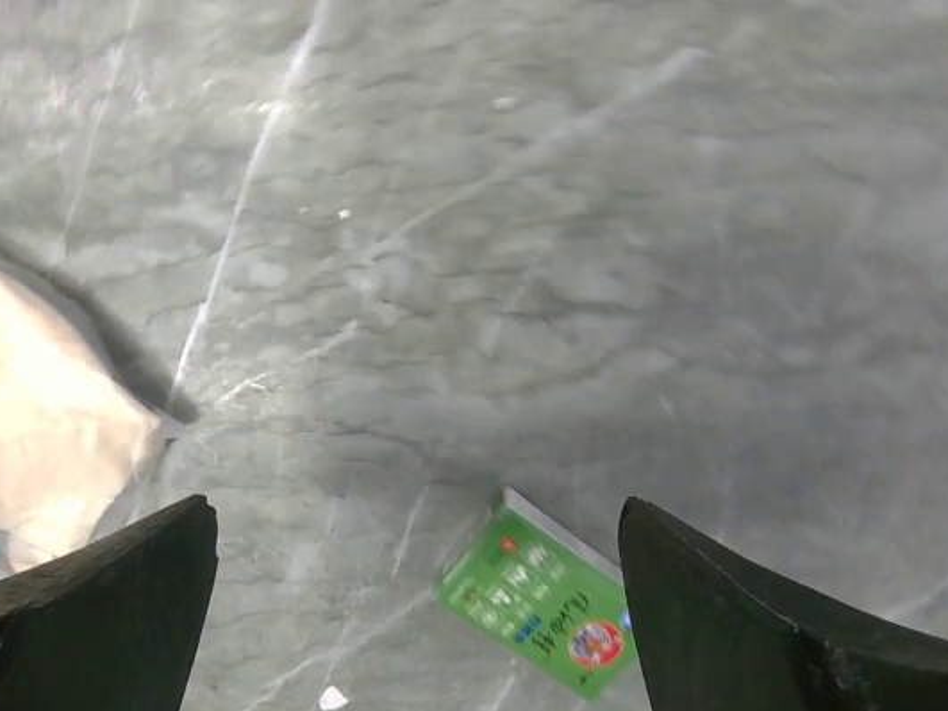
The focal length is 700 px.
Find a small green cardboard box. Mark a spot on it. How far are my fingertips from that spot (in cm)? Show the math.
Where the fingertips would meet: at (417, 512), depth: about 14.9 cm
Small green cardboard box: at (545, 593), depth: about 19.2 cm
Ahead = object depth - fingertip depth = 19.2 - 14.9 = 4.3 cm
Right of the fingertips: about 3.3 cm
Down from the fingertips: about 2.8 cm
Straight-line distance = sqrt(ahead^2 + right^2 + down^2) = sqrt(4.3^2 + 3.3^2 + 2.8^2) = 6.1 cm
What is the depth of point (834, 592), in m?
0.208
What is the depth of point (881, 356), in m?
0.187
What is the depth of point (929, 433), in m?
0.192
